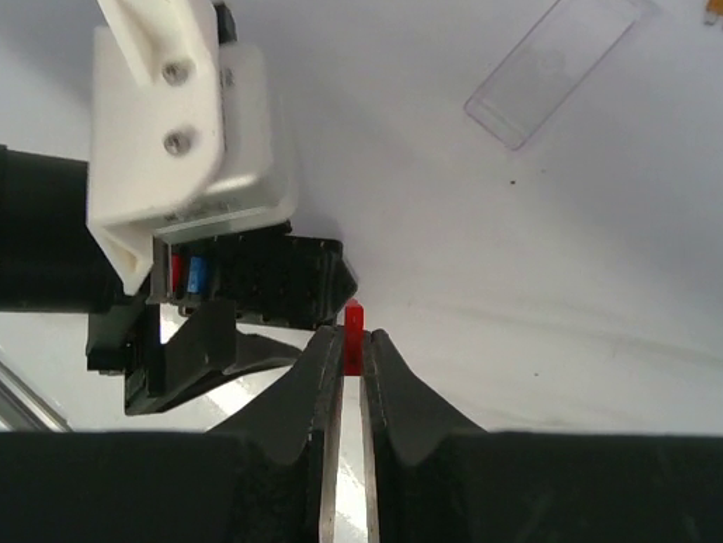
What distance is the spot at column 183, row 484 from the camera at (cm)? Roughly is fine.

That's 3 centimetres.

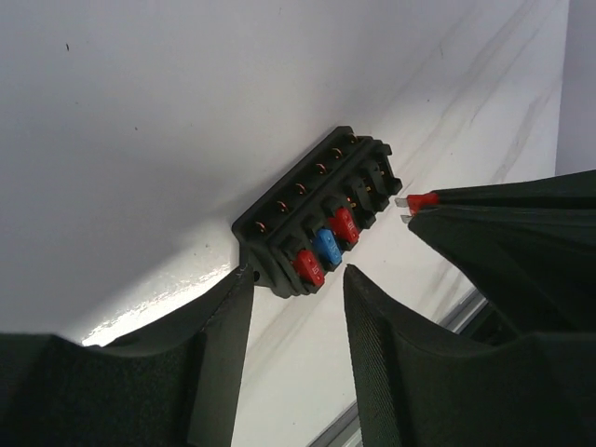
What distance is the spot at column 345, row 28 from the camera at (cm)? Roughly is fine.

That's 20 centimetres.

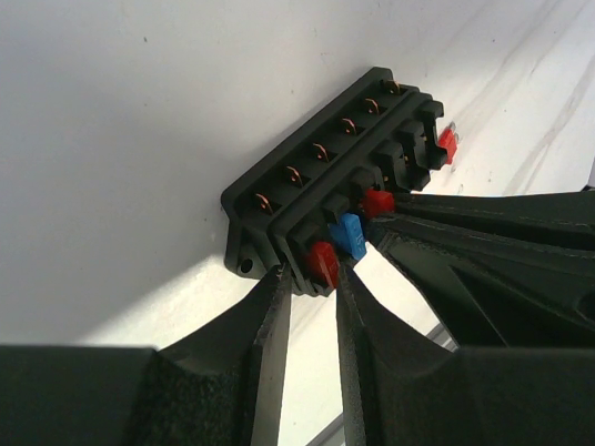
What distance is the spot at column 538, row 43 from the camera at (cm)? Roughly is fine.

That's 31 centimetres.

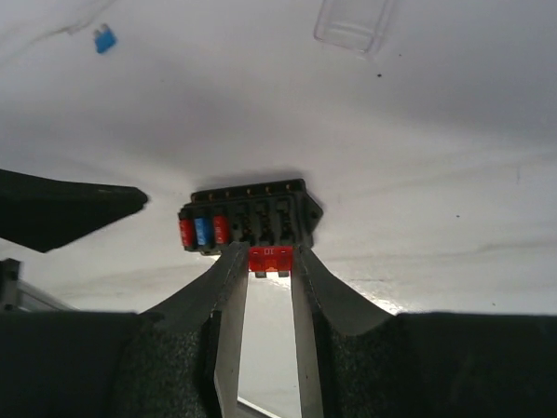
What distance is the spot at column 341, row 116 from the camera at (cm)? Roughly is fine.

That's 25 centimetres.

